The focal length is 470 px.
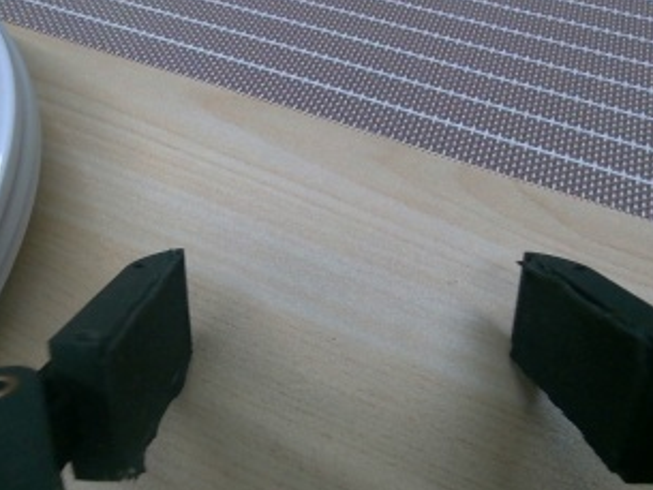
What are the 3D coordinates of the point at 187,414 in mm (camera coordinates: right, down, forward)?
(-29, 36, 97)

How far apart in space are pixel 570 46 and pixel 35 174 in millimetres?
165

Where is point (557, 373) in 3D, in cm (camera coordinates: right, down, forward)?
(3.9, 2.2, 7.9)

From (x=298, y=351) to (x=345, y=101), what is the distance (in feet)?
0.26

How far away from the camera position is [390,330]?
107 mm

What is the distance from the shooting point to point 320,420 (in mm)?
97

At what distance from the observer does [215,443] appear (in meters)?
0.09

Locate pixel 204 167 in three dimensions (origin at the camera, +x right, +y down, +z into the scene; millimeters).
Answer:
(-34, -21, 129)

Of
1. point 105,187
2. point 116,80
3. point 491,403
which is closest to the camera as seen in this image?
point 491,403

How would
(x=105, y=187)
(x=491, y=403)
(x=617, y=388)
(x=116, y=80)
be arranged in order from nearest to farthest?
(x=617, y=388)
(x=491, y=403)
(x=105, y=187)
(x=116, y=80)

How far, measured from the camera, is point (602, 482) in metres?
0.09

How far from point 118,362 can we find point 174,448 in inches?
1.65

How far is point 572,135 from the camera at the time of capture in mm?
138

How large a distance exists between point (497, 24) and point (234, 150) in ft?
0.34

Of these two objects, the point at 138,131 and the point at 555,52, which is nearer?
the point at 138,131

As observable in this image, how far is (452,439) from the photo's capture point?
0.314 ft

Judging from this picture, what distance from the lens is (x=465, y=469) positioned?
93 mm

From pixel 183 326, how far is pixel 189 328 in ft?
0.04

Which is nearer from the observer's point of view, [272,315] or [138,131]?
[272,315]

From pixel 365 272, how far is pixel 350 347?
0.02 metres

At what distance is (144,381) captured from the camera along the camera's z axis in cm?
6.9

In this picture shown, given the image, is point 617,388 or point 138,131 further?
point 138,131

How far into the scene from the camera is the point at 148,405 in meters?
0.07
